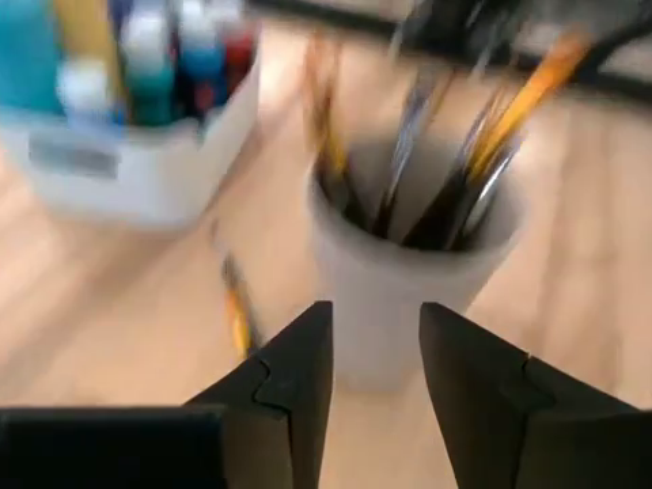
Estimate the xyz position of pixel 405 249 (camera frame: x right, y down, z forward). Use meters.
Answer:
(0.038, 0.002, 0.208)

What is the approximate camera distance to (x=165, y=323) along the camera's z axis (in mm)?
269

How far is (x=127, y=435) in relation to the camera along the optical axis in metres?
0.035

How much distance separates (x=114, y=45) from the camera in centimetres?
31.0

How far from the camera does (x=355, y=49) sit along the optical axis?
0.559 metres

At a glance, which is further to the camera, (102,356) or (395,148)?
(102,356)

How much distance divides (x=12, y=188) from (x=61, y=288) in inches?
4.70

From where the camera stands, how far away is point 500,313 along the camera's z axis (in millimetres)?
289

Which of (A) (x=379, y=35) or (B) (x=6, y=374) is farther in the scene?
(A) (x=379, y=35)

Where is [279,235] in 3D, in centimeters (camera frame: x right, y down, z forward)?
(-3.4, -0.6, 32.7)

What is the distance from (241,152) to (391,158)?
21.4 centimetres

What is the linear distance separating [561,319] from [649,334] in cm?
5.9

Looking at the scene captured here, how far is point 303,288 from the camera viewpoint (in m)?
0.294

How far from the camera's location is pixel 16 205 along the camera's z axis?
0.331m

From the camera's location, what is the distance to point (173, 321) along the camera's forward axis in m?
0.270

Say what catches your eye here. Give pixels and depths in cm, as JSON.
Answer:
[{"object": "cup", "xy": [379, 292], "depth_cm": 17.4}, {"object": "white bin", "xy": [106, 163], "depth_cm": 27.3}]

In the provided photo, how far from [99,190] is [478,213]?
24.1 cm

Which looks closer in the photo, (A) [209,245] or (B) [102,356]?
(B) [102,356]
